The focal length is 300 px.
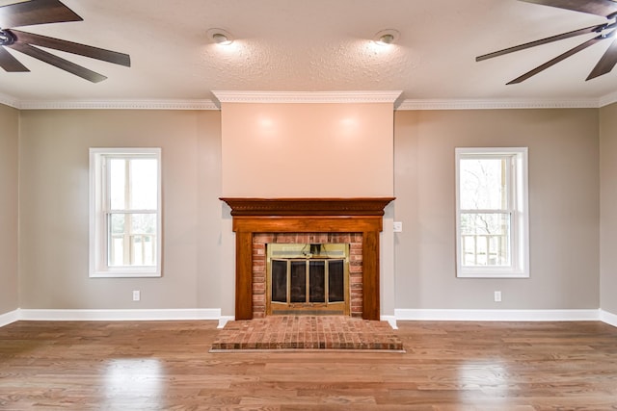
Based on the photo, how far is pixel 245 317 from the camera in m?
3.40

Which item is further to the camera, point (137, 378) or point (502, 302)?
point (502, 302)

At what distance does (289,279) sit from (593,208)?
373 cm

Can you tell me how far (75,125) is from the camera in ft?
12.1

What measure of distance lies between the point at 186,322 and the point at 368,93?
3375 mm

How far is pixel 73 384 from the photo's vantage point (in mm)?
2350

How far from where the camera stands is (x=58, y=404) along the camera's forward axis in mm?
2119

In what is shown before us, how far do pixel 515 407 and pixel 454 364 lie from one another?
55 centimetres

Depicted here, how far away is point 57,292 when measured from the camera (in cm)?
366

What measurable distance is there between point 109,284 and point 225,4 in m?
3.40

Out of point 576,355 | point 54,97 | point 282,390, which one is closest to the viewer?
point 282,390

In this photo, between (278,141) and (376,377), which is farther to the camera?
(278,141)

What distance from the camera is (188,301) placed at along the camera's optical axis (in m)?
3.69

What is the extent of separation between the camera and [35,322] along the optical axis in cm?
357

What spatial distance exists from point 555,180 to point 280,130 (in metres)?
3.34

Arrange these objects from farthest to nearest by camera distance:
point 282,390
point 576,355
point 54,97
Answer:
1. point 54,97
2. point 576,355
3. point 282,390

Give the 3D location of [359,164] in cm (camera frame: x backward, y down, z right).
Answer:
(-342, -47, 57)

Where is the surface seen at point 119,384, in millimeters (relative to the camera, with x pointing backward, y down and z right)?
(-2346, 1389, -1468)

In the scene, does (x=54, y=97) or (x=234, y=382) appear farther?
(x=54, y=97)

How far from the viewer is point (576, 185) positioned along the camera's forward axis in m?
3.62

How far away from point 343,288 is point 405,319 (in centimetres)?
87

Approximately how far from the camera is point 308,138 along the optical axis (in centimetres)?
343

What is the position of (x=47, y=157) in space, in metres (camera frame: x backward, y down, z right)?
(-3.69, -0.59, -3.17)
